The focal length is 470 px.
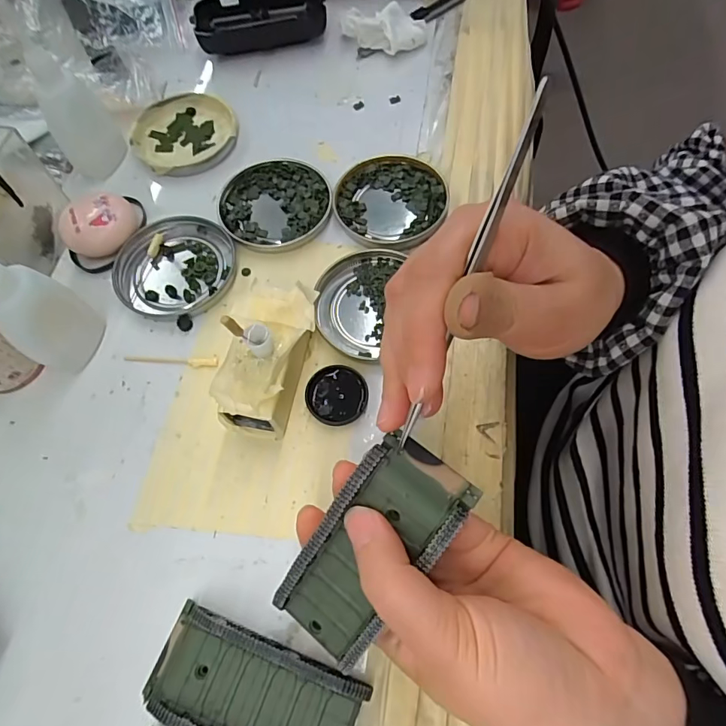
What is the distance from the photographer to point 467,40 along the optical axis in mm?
408

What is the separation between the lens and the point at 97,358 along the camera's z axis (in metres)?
0.296

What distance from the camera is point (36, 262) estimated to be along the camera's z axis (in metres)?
0.318

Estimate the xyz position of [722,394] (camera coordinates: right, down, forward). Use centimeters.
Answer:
(14.2, 1.3, 18.3)

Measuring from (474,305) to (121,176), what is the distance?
336mm

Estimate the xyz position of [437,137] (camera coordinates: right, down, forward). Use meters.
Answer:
(0.058, -0.174, 0.366)

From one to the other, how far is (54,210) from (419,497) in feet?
1.045

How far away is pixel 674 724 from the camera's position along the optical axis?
0.513 feet

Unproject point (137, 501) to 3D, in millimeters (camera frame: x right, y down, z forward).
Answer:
(-124, 76, 256)

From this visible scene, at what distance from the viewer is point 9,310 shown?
24.3 centimetres

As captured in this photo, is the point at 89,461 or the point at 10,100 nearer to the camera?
the point at 89,461

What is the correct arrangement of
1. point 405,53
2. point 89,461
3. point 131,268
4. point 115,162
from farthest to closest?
point 405,53, point 115,162, point 131,268, point 89,461

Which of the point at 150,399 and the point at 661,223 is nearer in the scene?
the point at 661,223

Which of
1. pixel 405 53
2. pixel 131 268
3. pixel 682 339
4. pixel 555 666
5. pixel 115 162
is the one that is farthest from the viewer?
pixel 405 53

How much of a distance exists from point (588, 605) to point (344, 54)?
0.446 m

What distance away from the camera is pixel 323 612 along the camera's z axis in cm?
19.5

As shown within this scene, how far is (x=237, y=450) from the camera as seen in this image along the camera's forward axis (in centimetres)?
26.7

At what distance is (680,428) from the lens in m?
0.198

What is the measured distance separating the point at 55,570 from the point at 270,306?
17.9 centimetres

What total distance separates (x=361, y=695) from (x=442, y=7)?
0.530 m

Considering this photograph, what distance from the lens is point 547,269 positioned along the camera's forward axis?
0.176m

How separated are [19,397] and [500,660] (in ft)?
0.983

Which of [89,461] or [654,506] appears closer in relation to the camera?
[654,506]
